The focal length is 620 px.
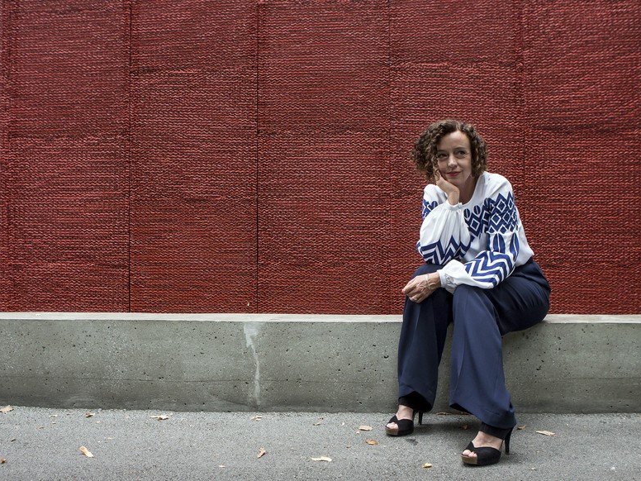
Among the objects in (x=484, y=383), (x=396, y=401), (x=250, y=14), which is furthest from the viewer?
(x=250, y=14)

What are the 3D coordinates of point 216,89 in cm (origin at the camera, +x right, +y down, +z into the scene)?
(-65, -94, 389)

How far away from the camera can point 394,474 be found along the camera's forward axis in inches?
90.6

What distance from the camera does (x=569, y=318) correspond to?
125 inches

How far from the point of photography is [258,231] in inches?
153

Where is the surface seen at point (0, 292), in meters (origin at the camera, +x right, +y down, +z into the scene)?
(-2.08, 0.34, 4.06)

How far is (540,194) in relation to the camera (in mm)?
3748

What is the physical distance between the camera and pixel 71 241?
3984mm

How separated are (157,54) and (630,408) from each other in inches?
133

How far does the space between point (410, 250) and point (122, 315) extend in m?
1.73

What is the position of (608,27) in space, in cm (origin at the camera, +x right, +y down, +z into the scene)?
(174, -129, 372)

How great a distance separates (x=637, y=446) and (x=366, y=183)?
2.03 metres

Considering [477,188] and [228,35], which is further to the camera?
[228,35]

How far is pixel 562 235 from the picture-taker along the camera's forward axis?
3.74m

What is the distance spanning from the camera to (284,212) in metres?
3.87

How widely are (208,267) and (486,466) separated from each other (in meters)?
2.14

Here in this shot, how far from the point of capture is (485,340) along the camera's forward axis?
2526mm

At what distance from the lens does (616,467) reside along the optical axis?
2343 millimetres

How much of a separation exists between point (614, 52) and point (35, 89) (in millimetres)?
3620

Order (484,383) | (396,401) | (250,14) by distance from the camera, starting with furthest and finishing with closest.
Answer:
(250,14) > (396,401) > (484,383)

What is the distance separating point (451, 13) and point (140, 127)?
207 cm

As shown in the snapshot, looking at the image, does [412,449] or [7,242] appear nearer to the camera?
[412,449]

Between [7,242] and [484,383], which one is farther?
[7,242]
